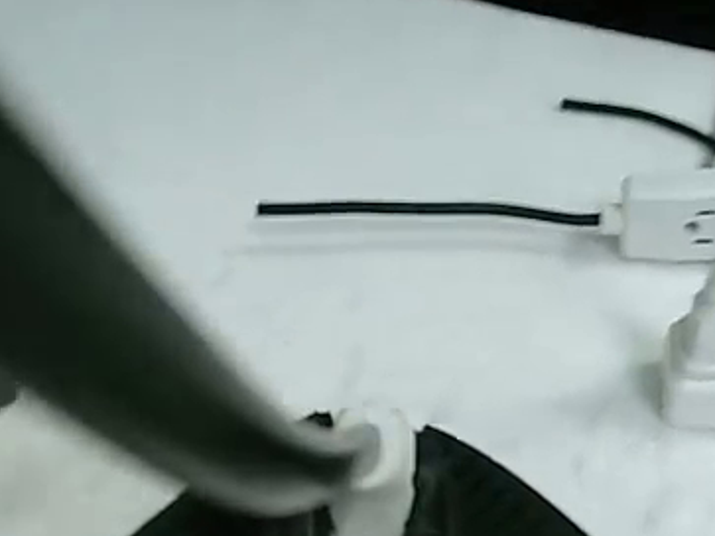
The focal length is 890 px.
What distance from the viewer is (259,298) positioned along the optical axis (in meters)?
0.34

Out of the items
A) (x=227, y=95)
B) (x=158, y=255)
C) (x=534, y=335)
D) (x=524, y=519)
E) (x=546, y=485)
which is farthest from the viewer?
(x=227, y=95)

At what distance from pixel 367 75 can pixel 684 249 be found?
0.21 m

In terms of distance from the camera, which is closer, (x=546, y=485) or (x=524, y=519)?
(x=524, y=519)

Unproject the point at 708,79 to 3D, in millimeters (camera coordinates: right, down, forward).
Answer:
(169, -90, 431)

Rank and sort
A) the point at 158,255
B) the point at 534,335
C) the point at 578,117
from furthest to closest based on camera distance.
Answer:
the point at 578,117 → the point at 158,255 → the point at 534,335

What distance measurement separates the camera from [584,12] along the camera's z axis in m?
0.71

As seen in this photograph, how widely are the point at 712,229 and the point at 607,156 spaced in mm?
86

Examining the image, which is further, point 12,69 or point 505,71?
point 12,69

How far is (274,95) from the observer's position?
1.528ft

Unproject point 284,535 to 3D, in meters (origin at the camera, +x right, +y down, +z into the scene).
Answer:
(-0.009, 0.034, 0.112)

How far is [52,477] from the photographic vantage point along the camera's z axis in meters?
0.29

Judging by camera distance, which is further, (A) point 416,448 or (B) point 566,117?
(B) point 566,117

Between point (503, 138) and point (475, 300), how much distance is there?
0.11m

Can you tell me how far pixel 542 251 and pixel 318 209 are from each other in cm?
9.1

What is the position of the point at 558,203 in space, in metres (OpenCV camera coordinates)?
(0.083, -0.027, 0.370)

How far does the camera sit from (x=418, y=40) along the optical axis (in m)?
0.49

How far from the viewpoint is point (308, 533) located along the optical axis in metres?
0.12

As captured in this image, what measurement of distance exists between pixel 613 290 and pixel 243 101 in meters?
0.23

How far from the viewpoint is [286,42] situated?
510mm

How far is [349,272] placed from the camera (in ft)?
1.15

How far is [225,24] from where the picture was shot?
1.759 ft

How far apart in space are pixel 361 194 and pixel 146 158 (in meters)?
0.11
